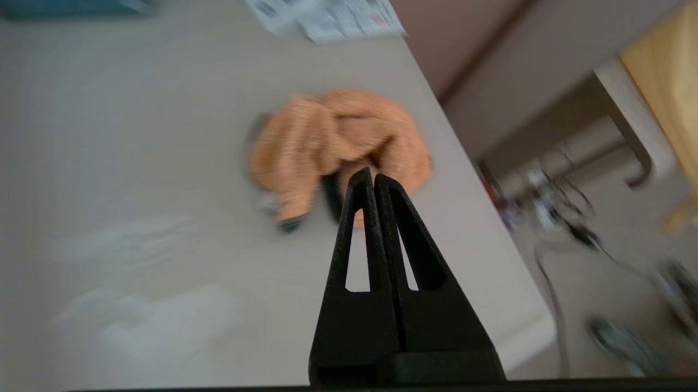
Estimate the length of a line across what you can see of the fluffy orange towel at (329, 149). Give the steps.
Real span ~ 14.9 cm
Edge pixels: (249, 169), (415, 128)
Apparent span = sqrt((415 - 249)**2 + (169 - 128)**2) = 171 px
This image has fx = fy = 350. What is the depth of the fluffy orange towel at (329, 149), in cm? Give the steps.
Distance = focal length * real span / apparent span = 350 * 14.9 / 171 = 30.5 cm
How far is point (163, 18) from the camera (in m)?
0.353
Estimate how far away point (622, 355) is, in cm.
104.7
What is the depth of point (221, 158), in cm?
30.5
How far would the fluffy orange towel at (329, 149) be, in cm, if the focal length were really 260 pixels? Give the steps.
Distance = focal length * real span / apparent span = 260 * 14.9 / 171 = 22.7 cm
